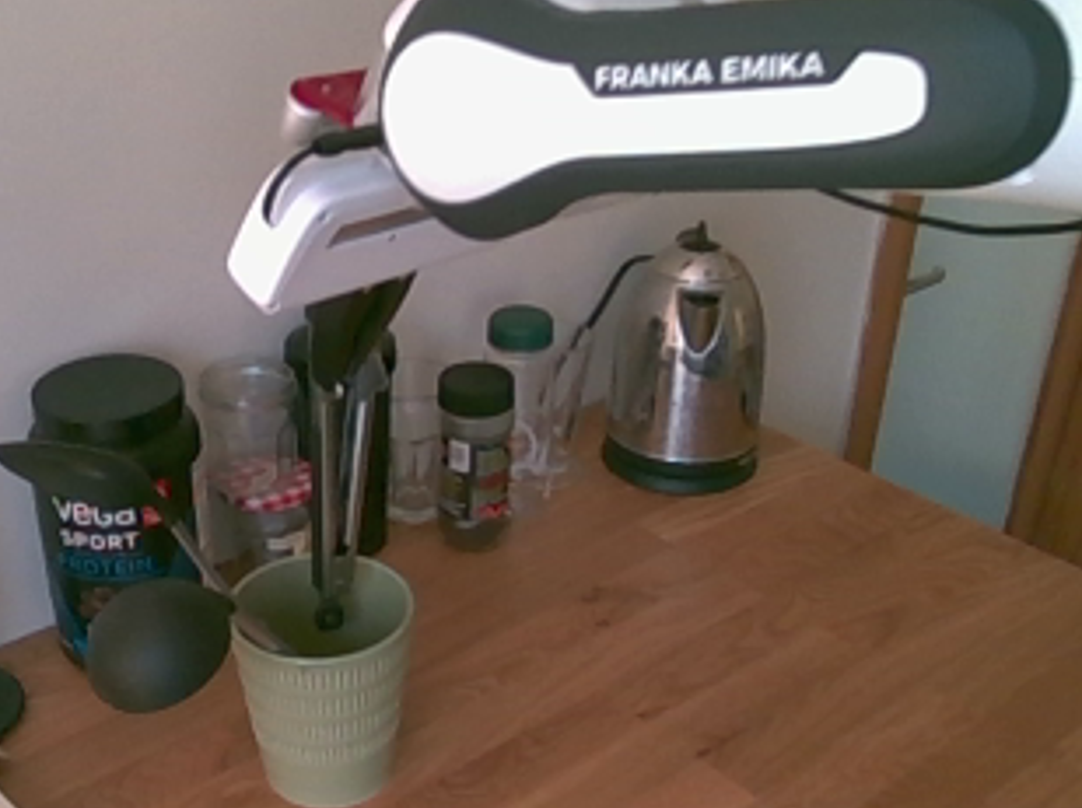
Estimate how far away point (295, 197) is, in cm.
65.6
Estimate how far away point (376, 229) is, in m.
0.70
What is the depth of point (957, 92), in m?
0.42
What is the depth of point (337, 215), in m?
0.66
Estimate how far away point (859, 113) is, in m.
0.44
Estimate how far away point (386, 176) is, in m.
0.68
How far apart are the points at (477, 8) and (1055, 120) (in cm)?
20.4
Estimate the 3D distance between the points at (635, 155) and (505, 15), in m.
0.07
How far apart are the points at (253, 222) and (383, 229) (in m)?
0.07
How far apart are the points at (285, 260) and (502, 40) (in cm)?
19.3
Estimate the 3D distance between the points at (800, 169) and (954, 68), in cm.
5.6
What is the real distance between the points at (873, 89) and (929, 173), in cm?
3.2
